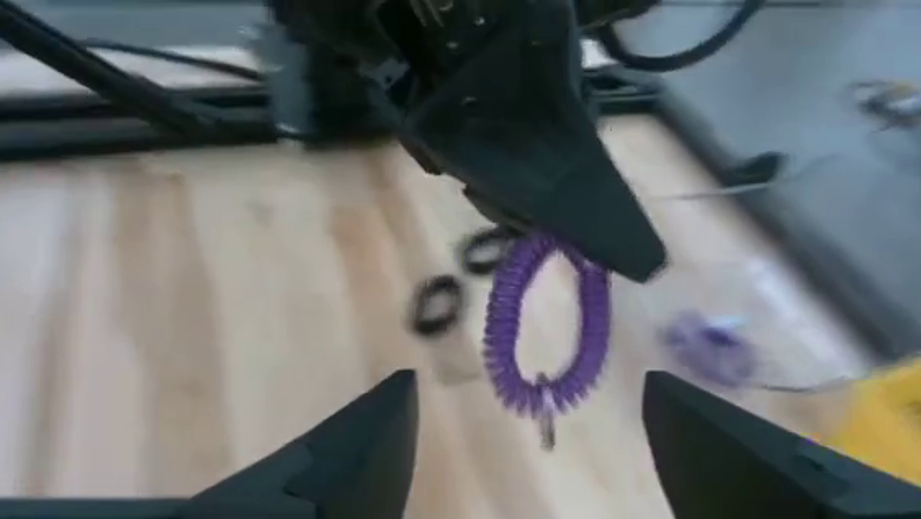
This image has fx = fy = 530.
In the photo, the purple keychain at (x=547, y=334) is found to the right of the gripper.
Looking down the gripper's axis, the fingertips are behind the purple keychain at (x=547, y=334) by 266 mm.
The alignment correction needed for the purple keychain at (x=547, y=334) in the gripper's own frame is 37 mm to the right and 109 mm down.
